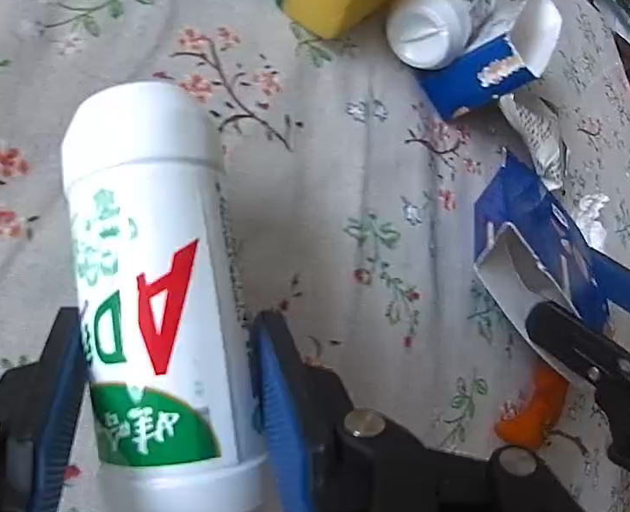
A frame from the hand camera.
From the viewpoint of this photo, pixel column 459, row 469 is 8.3 centimeters away.
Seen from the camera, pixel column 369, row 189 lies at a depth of 20.3 centimeters.
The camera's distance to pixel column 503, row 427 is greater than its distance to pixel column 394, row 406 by 3.9 centimeters.
